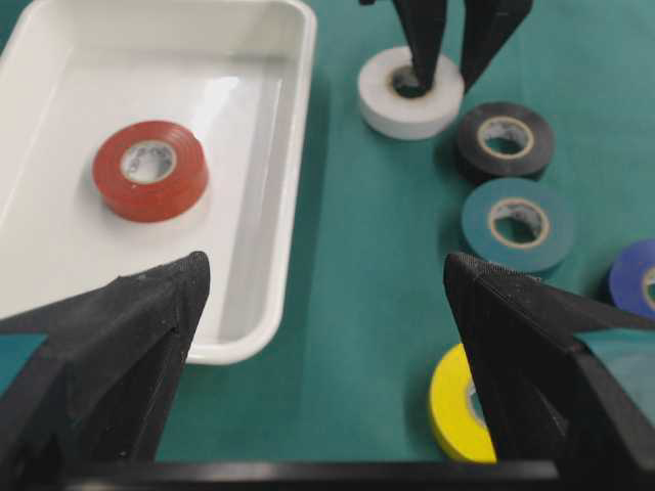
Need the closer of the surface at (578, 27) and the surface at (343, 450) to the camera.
The surface at (343, 450)
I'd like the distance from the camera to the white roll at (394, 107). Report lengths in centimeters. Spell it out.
Forty-seven centimetres
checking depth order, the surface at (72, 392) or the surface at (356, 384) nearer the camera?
The surface at (72, 392)
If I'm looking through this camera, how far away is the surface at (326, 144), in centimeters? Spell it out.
Forty-seven centimetres
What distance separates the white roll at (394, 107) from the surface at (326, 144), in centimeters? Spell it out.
Six centimetres
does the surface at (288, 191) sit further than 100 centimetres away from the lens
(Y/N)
N
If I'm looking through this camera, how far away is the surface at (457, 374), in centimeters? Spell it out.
Thirty-six centimetres
